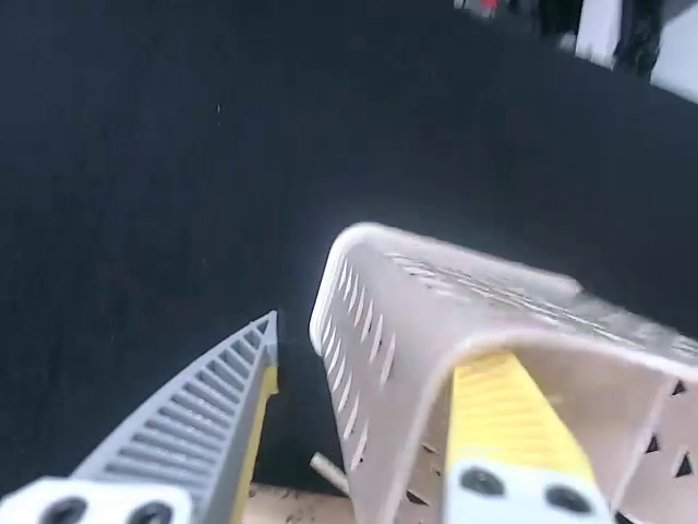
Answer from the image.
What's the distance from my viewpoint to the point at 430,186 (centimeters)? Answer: About 30.4 centimetres.
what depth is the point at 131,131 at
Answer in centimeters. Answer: About 27.4 centimetres.
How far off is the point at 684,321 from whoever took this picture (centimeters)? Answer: About 32.5 centimetres.
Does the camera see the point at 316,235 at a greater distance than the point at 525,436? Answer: Yes.
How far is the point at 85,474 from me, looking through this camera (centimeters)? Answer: About 7.6 centimetres.
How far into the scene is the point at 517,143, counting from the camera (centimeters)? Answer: About 32.2 centimetres.
